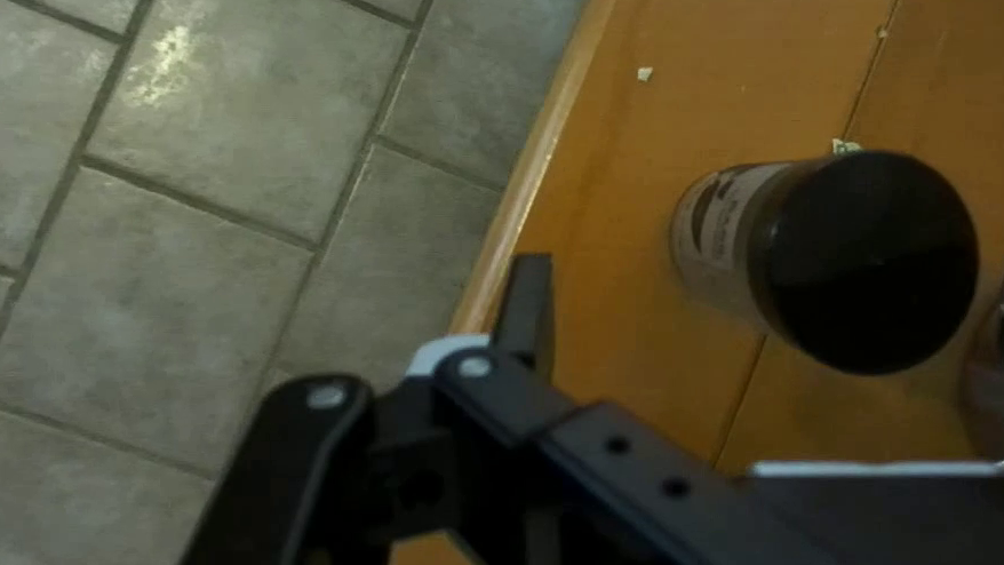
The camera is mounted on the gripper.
Is the dark round lid seen at (869, 271) small enough across to fit a 17 mm opening? Write 1 for yes and 0 for no.
Answer:
0
